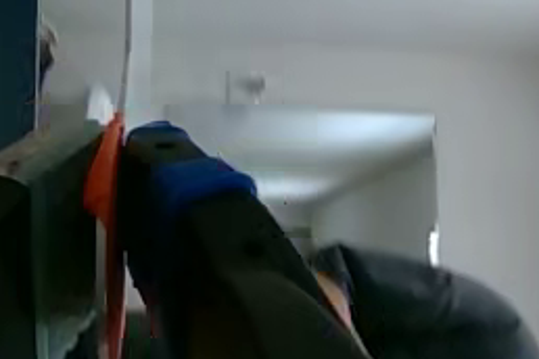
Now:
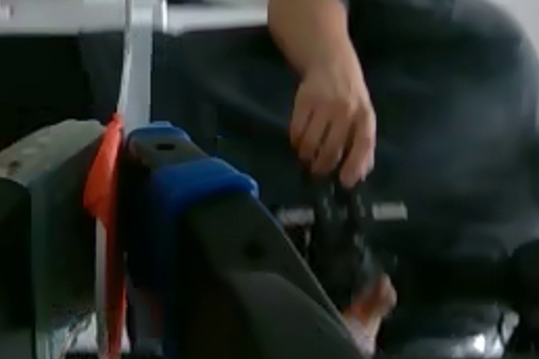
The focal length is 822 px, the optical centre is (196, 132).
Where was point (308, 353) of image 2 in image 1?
on the gripper
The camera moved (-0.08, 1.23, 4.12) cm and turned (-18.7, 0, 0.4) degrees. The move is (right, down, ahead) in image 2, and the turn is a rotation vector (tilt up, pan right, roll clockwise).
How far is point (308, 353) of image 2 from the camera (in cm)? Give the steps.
Same point in image 1: it moves with the camera, so can't triangulate
Estimated depth ≈ 7.3 cm
